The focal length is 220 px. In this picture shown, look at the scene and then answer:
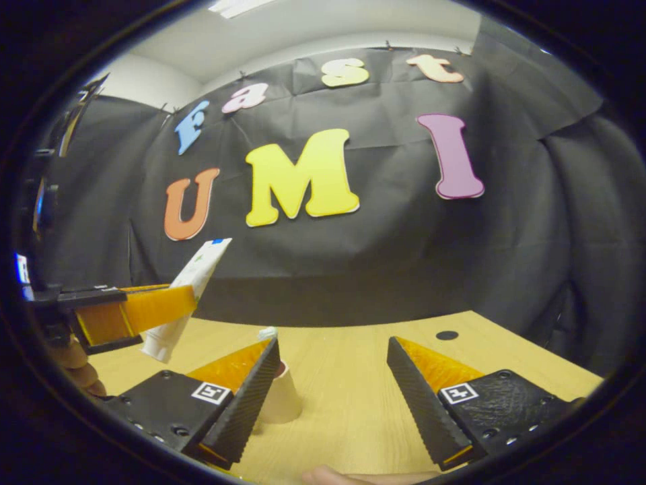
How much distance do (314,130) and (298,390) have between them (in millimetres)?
771

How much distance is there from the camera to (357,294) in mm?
563

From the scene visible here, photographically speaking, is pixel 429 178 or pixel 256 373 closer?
pixel 256 373

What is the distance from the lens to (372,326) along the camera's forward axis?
0.548 meters

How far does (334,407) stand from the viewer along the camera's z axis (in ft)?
0.734

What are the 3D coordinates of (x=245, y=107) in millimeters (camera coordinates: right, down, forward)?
(-346, -661, 712)

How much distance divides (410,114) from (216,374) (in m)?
0.765

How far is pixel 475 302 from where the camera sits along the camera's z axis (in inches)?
18.99

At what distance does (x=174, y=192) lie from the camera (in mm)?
744

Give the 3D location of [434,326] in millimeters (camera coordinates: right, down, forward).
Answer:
(284, 244, 462)

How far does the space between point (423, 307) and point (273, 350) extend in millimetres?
519

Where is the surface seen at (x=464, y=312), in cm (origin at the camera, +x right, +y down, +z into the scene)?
(40.5, 22.9, 49.1)

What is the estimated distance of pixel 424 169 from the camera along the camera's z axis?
0.495 metres

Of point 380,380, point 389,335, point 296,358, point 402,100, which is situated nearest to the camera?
point 380,380

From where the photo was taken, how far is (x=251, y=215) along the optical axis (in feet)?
2.095

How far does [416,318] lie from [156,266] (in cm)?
101.3

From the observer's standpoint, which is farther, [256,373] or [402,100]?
[402,100]

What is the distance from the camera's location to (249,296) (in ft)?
2.053

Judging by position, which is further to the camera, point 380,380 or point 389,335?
point 389,335

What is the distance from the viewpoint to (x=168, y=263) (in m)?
0.702

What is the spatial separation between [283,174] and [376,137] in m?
0.307

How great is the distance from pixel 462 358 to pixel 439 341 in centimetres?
9.3

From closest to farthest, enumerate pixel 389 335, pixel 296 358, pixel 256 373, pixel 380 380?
pixel 256 373 < pixel 380 380 < pixel 296 358 < pixel 389 335
